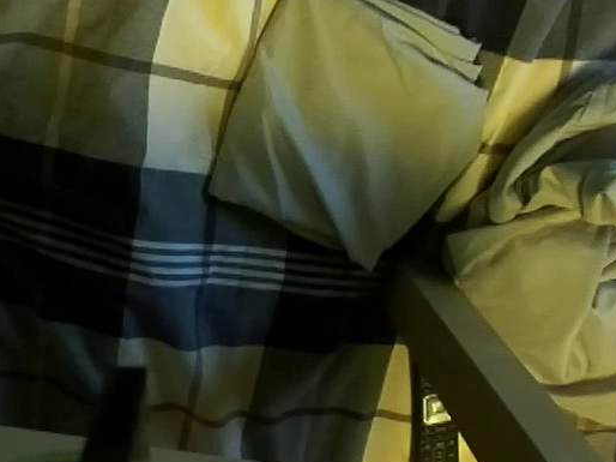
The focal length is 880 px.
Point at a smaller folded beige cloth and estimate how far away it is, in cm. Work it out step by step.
Pixel: (357, 115)
Opposite edges: (300, 235), (409, 9)
Size in pixels = √((409 − 300)² + (235 − 9)²) = 251 px
Actual size ≈ 20.1 cm
Distance from the camera = focal length × actual size ÷ size in pixels = 880 × 20.1 ÷ 251 = 70.5 cm
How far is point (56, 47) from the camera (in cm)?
67.0
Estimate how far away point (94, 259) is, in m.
0.724
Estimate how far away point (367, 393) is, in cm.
86.9
